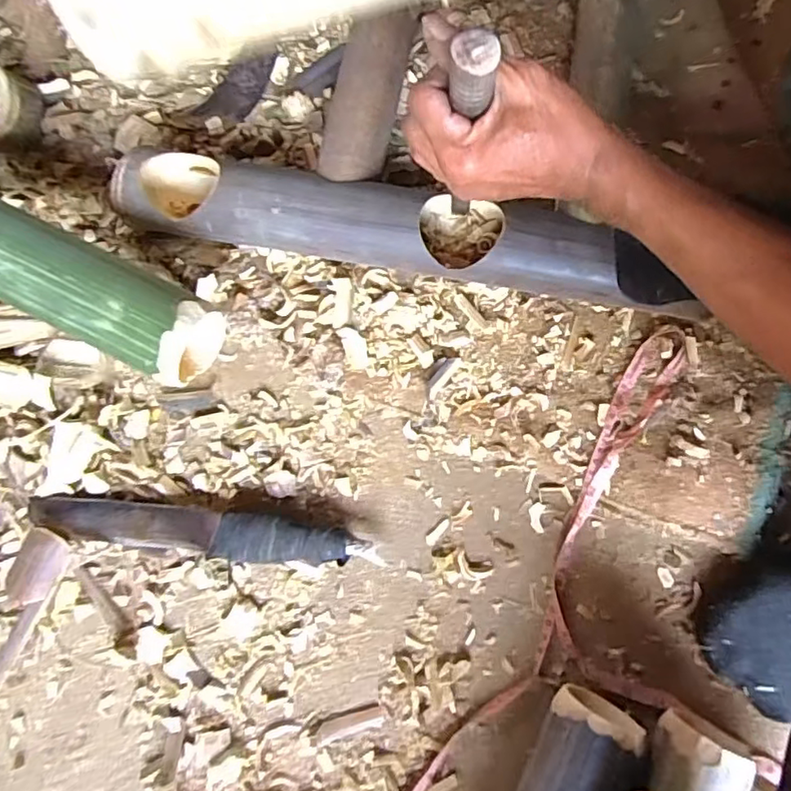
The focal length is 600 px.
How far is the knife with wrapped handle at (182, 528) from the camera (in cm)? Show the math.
Opposite edges: (29, 512), (374, 553)
Physical size ≈ 27.7 cm
Size in the image = √((374 - 29)² + (553 - 512)²) = 347 px
Distance from the camera = focal length × physical size / size in the image = 600 × 27.7 / 347 = 47.9 cm
